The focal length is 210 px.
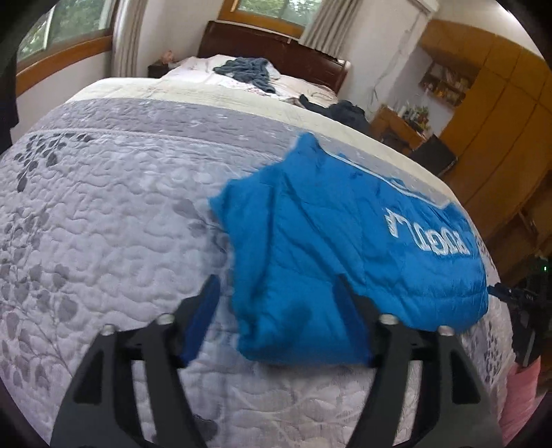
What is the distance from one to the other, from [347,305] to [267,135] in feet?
1.141

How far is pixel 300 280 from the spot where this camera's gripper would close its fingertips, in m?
0.021

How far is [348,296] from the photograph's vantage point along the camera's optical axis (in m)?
0.095

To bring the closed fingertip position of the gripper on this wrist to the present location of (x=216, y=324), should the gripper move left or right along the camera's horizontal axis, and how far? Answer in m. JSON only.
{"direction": "left", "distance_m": 0.049}

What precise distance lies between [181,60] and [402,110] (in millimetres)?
2831

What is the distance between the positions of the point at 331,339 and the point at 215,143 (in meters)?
0.305

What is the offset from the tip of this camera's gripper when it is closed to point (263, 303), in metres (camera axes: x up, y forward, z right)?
(-0.015, 0.001, -0.010)

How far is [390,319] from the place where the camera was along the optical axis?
7.3 centimetres

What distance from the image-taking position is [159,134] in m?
0.274

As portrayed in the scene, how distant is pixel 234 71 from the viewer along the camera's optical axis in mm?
1546

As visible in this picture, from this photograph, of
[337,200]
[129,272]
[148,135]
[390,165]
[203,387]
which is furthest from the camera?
[390,165]

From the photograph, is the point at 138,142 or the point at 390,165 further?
the point at 390,165

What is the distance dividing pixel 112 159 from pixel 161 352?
0.277 meters

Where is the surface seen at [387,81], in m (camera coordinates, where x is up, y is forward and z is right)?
(1.997, 2.097, 1.506)

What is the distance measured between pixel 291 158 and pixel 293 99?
3.080 feet

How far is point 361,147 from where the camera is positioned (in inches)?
20.28

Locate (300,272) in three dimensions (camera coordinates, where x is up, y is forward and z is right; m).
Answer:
(-0.032, 0.148, 0.016)

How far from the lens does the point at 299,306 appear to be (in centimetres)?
13.1

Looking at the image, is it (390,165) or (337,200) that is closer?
(337,200)

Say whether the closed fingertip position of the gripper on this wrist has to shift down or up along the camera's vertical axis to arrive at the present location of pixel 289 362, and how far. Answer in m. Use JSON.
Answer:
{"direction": "down", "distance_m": 0.062}

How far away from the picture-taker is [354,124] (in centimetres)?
67.2

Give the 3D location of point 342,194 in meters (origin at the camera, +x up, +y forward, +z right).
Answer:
(0.033, 0.203, 0.065)

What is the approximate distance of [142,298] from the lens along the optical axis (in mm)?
142

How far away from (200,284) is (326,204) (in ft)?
0.435

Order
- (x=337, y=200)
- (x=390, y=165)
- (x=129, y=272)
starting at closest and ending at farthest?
1. (x=129, y=272)
2. (x=337, y=200)
3. (x=390, y=165)

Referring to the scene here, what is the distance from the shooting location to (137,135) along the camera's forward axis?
0.833ft

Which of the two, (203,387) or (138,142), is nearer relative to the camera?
(203,387)
